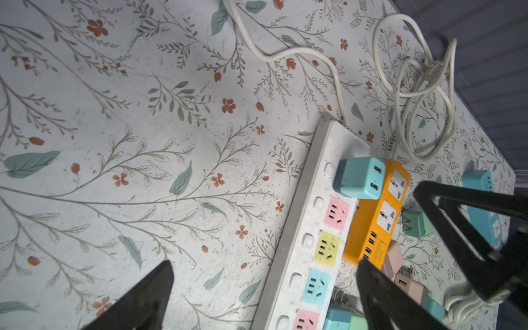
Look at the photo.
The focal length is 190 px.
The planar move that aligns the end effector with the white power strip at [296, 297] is 4 centimeters to the right and 13 centimeters down.
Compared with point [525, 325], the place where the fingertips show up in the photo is higher.
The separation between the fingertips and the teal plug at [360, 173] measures 16 centimeters.
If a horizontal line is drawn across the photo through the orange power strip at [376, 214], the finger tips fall below it.
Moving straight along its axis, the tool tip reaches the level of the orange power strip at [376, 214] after 14 centimeters.
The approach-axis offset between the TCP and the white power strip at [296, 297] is 6 centimeters.
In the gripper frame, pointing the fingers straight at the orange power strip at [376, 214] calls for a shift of 16 centimeters to the right and 9 centimeters down.
